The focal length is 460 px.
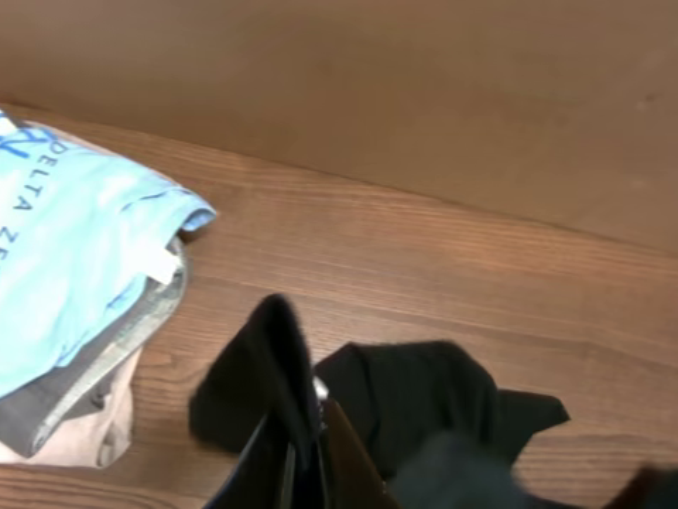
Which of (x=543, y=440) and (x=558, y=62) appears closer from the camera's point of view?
(x=558, y=62)

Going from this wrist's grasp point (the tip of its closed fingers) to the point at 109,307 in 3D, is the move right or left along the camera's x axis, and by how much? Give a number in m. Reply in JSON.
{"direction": "left", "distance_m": 0.190}

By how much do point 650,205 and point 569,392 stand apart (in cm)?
24.1

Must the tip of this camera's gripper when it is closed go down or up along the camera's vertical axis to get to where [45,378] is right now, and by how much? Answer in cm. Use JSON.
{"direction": "down", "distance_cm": 6.7}

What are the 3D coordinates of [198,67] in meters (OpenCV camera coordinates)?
(-0.132, -0.175, 0.421)

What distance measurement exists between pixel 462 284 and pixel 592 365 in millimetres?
185

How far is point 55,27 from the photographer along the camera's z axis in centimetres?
39.2

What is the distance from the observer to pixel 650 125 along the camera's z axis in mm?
435

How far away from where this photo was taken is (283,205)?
0.550 metres

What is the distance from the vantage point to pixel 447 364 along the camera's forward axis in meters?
0.493

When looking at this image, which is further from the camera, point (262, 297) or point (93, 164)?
point (262, 297)

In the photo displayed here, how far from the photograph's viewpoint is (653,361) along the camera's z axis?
1.965ft

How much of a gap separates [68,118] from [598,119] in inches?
22.28

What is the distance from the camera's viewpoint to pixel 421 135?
0.483m

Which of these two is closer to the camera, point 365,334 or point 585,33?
point 585,33

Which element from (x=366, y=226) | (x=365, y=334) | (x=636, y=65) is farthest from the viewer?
(x=366, y=226)

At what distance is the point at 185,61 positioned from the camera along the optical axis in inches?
16.40

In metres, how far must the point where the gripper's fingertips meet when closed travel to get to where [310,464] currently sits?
0.020

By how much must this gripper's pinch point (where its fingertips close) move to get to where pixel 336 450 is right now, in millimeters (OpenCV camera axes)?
(7, -5, -26)

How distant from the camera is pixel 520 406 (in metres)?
0.512

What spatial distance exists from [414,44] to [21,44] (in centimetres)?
36.7

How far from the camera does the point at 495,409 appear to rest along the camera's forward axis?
0.487m

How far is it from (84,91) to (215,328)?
11.45 inches

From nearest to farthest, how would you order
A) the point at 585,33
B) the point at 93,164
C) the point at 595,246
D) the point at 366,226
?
1. the point at 585,33
2. the point at 93,164
3. the point at 366,226
4. the point at 595,246

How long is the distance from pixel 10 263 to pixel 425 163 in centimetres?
42.4

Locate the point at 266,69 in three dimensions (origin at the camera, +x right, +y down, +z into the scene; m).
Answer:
(-0.067, -0.168, 0.416)

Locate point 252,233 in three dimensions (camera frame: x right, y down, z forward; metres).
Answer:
(-0.101, -0.024, 0.526)
